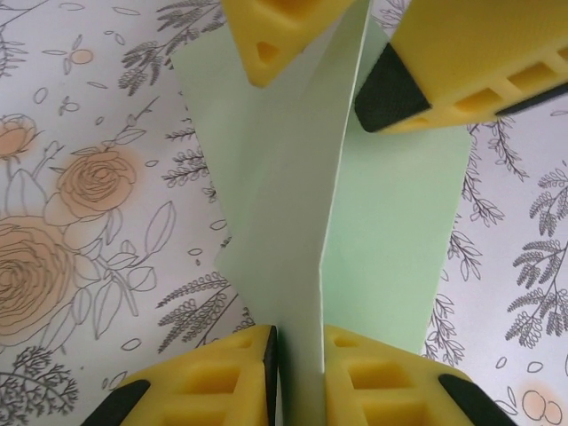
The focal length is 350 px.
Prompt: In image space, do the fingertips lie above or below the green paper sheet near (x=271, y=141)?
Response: The fingertips appear below the green paper sheet near (x=271, y=141) in the photo.

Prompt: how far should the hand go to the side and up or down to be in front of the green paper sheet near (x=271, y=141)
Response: Lining the jaws up with the green paper sheet near (x=271, y=141) requires a translation of 0.3 in left and 1.5 in up.

